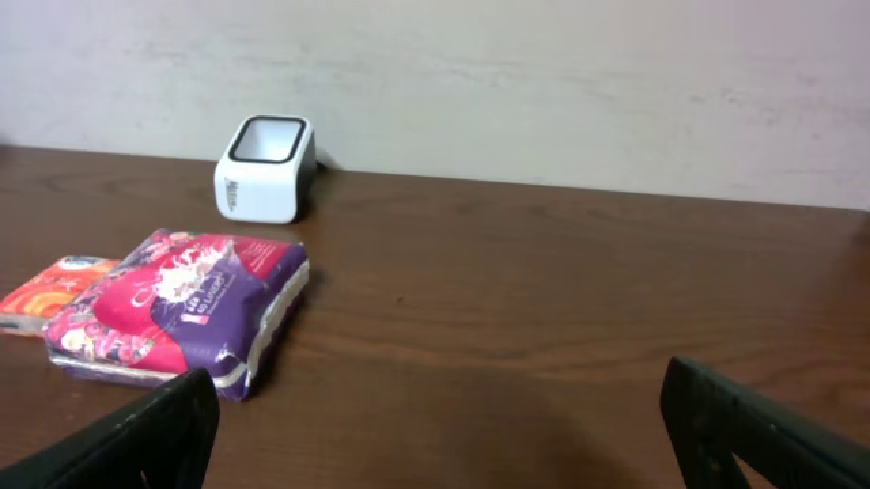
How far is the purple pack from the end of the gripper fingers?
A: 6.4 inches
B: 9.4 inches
B
